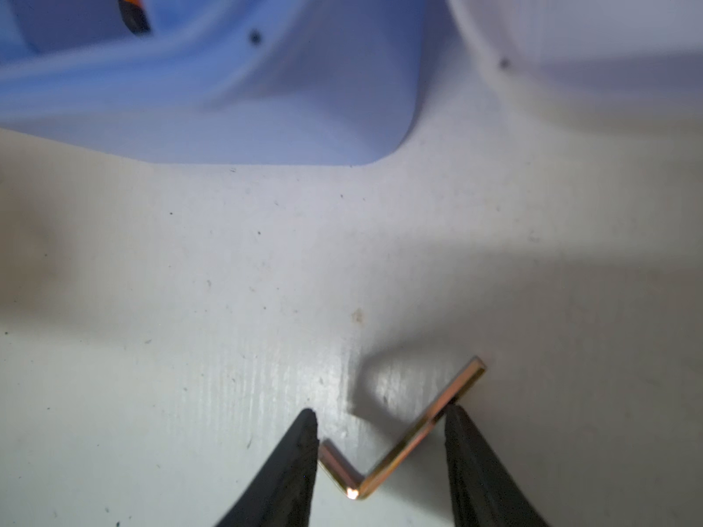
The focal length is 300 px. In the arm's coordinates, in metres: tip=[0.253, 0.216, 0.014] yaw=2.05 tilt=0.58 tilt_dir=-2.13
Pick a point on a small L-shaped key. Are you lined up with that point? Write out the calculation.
Small L-shaped key: pixel (419, 428)
Going straight down, the gripper lands at: (387, 409)
Error right in the picture: about 0.011 m
Error up in the picture: about -0.005 m
Picture right, in the arm's axes = (cos(yaw), sin(yaw)) = (cos(2.05), sin(2.05)) = (-0.461, 0.887)
Picture up, in the arm's axes = (-sin(yaw), cos(yaw)) = (-0.887, -0.461)
Move = error right * picture right + error up * picture up = 0.011 * (-0.461, 0.887) + (-0.005) * (-0.887, -0.461) = (-0.001, 0.012) m
Goal = tip + move = (0.253, 0.216) + (-0.001, 0.012) = (0.252, 0.228) m
Length of the move = sqrt((-0.001)^2 + 0.012^2) = 0.012 m
Lined up (within 0.02 m)? 0.012 < 0.02, so yes
